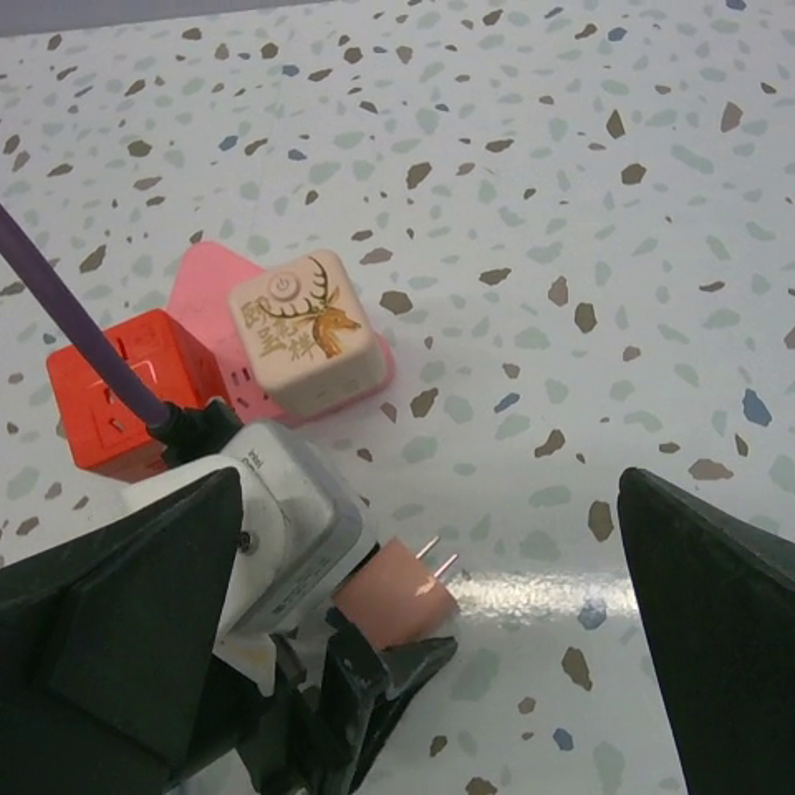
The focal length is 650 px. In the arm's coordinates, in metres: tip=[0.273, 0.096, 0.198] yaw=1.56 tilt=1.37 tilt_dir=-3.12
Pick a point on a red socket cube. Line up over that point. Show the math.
Red socket cube: at (184, 353)
Going straight down, the gripper lands at: (488, 625)
Gap right in the image ≈ -0.127 m
Gap up in the image ≈ 0.105 m
Image right, in the arm's axes = (cos(yaw), sin(yaw)) = (cos(1.56), sin(1.56)) = (0.011, 1.000)
Image up, in the arm's axes = (-sin(yaw), cos(yaw)) = (-1.000, 0.011)
Move = gap right × image right + gap up × image up = -0.127 × (0.011, 1.000) + 0.105 × (-1.000, 0.011) = (-0.106, -0.126) m
Target = tip + move = (0.273, 0.096) + (-0.106, -0.126) = (0.167, -0.030) m
Distance to move = √((-0.106)² + (-0.126)²) = 0.165 m
Lined up before moving (within 0.02 m)? 0.165 ≥ 0.02, so no
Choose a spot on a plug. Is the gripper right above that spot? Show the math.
Plug: at (396, 597)
Going straight down, the gripper lands at: (488, 625)
Gap right in the image ≈ -0.039 m
Gap up in the image ≈ 0.008 m
Image right, in the arm's axes = (cos(yaw), sin(yaw)) = (cos(1.56), sin(1.56)) = (0.011, 1.000)
Image up, in the arm's axes = (-sin(yaw), cos(yaw)) = (-1.000, 0.011)
Move = gap right × image right + gap up × image up = -0.039 × (0.011, 1.000) + 0.008 × (-1.000, 0.011) = (-0.008, -0.039) m
Target = tip + move = (0.273, 0.096) + (-0.008, -0.039) = (0.265, 0.057) m
Distance to move = √((-0.008)² + (-0.039)²) = 0.040 m
Lined up (within 0.02 m)? 0.040 ≥ 0.02, so no
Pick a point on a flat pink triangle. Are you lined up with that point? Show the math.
Flat pink triangle: at (214, 275)
Going straight down, the gripper lands at: (488, 625)
Gap right in the image ≈ -0.141 m
Gap up in the image ≈ 0.178 m
Image right, in the arm's axes = (cos(yaw), sin(yaw)) = (cos(1.56), sin(1.56)) = (0.011, 1.000)
Image up, in the arm's axes = (-sin(yaw), cos(yaw)) = (-1.000, 0.011)
Move = gap right × image right + gap up × image up = -0.141 × (0.011, 1.000) + 0.178 × (-1.000, 0.011) = (-0.180, -0.139) m
Target = tip + move = (0.273, 0.096) + (-0.180, -0.139) = (0.093, -0.043) m
Distance to move = √((-0.180)² + (-0.139)²) = 0.227 m
Lined up (within 0.02 m)? 0.227 ≥ 0.02, so no
